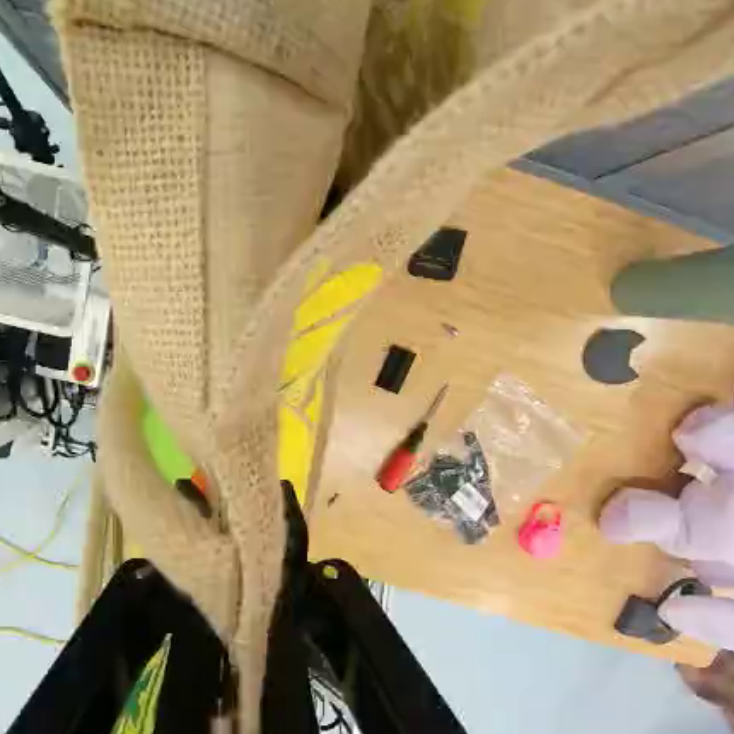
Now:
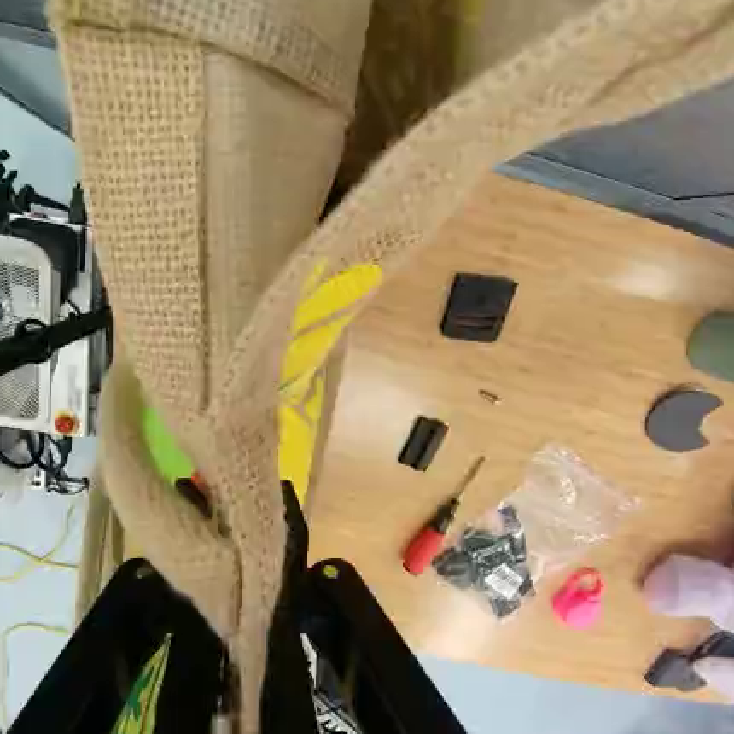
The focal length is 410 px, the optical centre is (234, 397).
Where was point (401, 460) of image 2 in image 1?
[377, 383]
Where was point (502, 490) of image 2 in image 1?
[465, 417]
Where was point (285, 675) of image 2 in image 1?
on the gripper
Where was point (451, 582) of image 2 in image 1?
[422, 504]
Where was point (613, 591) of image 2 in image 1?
[572, 525]
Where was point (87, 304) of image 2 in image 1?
hidden
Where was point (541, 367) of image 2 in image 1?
[491, 305]
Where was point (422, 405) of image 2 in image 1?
[394, 334]
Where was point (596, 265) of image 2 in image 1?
[529, 222]
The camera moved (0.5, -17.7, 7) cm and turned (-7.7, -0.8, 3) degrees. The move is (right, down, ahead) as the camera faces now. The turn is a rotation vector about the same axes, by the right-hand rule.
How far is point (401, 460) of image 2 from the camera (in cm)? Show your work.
Match in image 1: (377, 383)
Lens distortion: small
With the camera's turn undone = (377, 383) rotated by (7.7, 0.8, -3) degrees = (383, 319)
Shift in y = 319 - 460 = -141 px
Pixels from centre = 319 - 397 = -78 px
Depth = (focal length * move down - pixels from centre * move ahead) / shift = (410 * (-17.7) - (-78) * 7) / (-141) = (-7257 - (-546)) / (-141) = -6711 / (-141) = 47.6 cm
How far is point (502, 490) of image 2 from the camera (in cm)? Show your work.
Match in image 1: (465, 417)
Lens distortion: small
With the camera's turn undone = (465, 417) rotated by (7.7, 0.8, -3) degrees = (473, 349)
Shift in y = 349 - 490 = -141 px
Pixels from centre = 349 - 397 = -48 px
Depth = (focal length * move down - pixels from centre * move ahead) / shift = (410 * (-17.7) - (-48) * 7) / (-141) = (-7257 - (-336)) / (-141) = -6921 / (-141) = 49.1 cm
